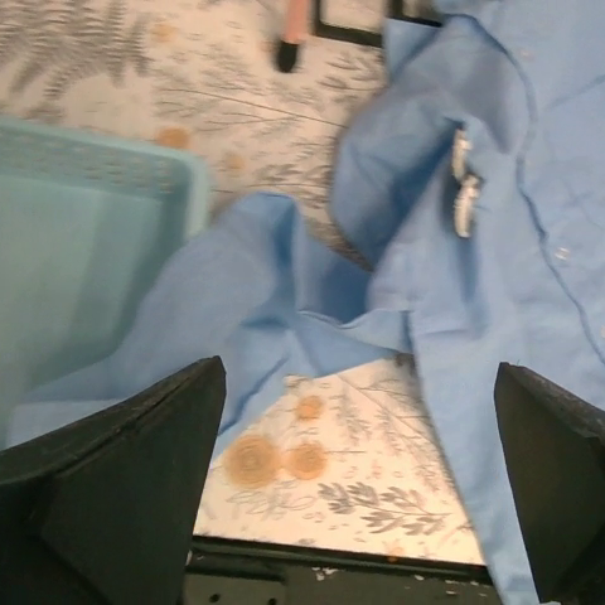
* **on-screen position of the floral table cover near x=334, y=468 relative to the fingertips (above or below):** below
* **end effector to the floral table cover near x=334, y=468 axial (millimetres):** 90
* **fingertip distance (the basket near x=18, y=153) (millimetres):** 287
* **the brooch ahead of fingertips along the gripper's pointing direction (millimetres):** 207
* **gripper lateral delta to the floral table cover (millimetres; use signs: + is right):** -23
